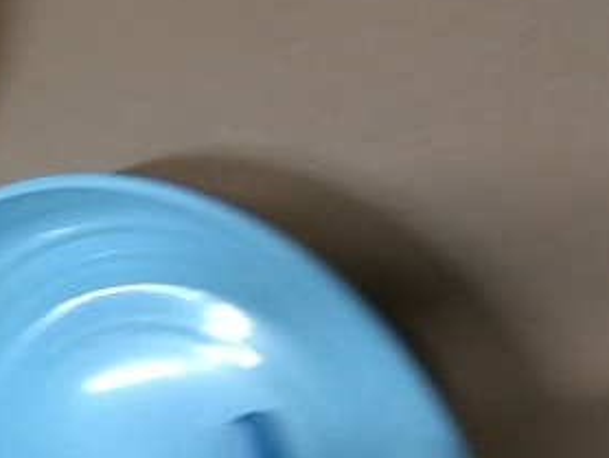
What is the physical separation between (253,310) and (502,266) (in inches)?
2.34

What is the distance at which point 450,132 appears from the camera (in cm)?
18.9

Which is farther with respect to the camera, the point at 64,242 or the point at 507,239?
the point at 64,242

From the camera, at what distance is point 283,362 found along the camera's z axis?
0.204 metres

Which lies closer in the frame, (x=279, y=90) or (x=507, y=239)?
(x=507, y=239)

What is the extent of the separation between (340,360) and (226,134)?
63mm

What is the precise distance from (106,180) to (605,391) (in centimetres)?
12.0

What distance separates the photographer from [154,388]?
0.222m

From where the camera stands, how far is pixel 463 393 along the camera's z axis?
193mm

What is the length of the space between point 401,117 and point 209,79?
2.02 inches

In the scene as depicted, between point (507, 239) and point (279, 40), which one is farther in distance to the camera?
point (279, 40)

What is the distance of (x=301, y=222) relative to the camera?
20.8 cm

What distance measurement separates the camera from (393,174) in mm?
196

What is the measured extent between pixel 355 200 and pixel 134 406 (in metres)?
0.080

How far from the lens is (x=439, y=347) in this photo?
0.195 meters

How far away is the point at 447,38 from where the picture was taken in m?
0.187

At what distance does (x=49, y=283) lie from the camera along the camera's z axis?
22.4cm

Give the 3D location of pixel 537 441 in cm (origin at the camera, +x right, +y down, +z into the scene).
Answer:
(5.3, 4.9, 18.6)

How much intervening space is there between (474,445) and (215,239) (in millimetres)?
76

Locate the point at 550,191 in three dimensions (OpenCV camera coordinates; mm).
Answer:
(54, -8, 180)

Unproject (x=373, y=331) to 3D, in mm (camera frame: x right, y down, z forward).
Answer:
(15, 23, 185)
